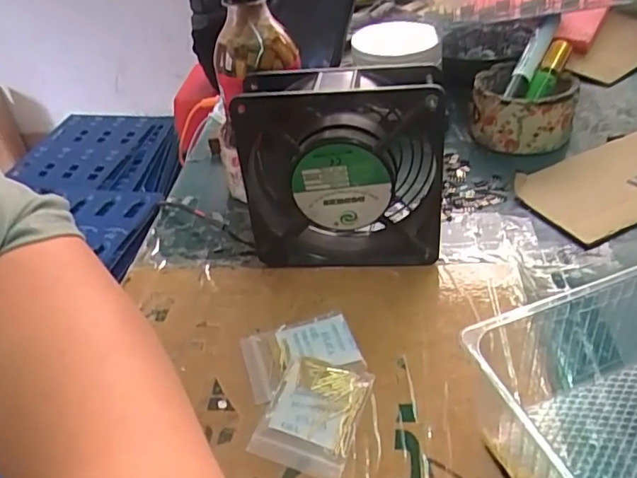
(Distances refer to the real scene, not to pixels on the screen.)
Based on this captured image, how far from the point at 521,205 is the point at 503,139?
0.247 ft

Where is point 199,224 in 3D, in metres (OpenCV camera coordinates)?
(-0.090, -0.011, 0.412)

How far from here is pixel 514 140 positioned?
0.437m

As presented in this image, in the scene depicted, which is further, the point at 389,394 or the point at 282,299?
the point at 282,299

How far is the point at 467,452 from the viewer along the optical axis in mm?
250

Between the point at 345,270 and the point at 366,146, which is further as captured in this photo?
the point at 345,270

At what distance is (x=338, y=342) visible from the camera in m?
0.308

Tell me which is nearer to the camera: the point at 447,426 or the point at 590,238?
the point at 447,426

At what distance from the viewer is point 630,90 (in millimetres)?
510

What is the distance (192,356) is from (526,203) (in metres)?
0.253

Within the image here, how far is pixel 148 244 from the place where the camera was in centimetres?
41.2

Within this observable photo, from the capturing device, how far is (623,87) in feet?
1.694

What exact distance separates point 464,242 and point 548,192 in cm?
7.8

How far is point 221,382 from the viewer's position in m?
0.297

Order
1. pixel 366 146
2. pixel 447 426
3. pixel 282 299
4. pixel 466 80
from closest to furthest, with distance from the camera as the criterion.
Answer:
pixel 447 426, pixel 366 146, pixel 282 299, pixel 466 80

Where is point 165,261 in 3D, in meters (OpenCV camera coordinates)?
(-0.108, 0.016, 0.385)

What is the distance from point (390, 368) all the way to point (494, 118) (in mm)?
242

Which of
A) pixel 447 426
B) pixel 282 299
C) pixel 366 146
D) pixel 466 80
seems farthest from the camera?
pixel 466 80

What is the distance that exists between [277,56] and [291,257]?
0.136 metres

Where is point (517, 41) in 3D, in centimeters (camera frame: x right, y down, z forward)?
(19.6, -19.4, 53.3)

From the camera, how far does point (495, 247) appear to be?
36.0 cm

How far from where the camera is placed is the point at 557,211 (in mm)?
374

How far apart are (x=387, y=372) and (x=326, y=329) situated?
45mm
